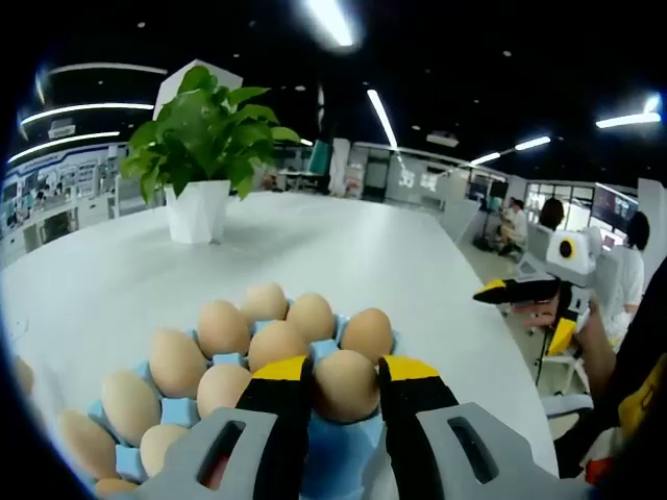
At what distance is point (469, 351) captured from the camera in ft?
0.637

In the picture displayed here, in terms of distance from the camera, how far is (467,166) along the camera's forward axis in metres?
4.860

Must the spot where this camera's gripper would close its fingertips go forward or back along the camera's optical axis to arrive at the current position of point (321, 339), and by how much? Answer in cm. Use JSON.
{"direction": "forward", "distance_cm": 2.5}

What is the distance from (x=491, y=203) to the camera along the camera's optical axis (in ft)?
11.677

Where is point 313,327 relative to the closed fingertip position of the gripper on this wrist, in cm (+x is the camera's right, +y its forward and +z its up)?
(-1.7, 2.5, -0.2)

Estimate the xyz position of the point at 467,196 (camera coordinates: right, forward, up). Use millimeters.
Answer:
(3333, 5013, 1512)

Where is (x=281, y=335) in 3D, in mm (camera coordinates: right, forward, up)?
(-35, 122, -49)

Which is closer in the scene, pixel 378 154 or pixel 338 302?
pixel 338 302

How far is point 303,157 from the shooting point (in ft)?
15.740

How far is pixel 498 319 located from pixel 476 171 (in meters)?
6.178

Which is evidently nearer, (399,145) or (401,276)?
(401,276)

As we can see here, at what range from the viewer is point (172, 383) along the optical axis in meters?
0.077

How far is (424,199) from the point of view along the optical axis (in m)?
5.394

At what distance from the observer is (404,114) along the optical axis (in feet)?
12.740

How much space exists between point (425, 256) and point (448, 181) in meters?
5.646

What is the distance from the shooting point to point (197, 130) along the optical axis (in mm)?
258

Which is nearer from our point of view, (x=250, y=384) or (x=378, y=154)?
(x=250, y=384)

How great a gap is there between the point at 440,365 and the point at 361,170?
5954 millimetres

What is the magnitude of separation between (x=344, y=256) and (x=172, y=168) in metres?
0.351

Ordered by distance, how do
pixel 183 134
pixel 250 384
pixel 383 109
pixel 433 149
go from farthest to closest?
1. pixel 433 149
2. pixel 383 109
3. pixel 183 134
4. pixel 250 384

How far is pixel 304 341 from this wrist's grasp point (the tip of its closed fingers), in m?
0.025

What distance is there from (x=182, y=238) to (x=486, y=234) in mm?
4679

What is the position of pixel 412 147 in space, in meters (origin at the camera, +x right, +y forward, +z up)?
(1.885, 5.161, 2.813)

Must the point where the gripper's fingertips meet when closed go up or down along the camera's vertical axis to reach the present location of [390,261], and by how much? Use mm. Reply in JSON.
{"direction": "up", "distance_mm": 34}

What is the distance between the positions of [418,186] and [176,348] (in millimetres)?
5967

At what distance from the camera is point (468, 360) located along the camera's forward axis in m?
0.180

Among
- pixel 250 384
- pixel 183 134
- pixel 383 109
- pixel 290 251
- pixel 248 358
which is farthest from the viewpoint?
pixel 383 109
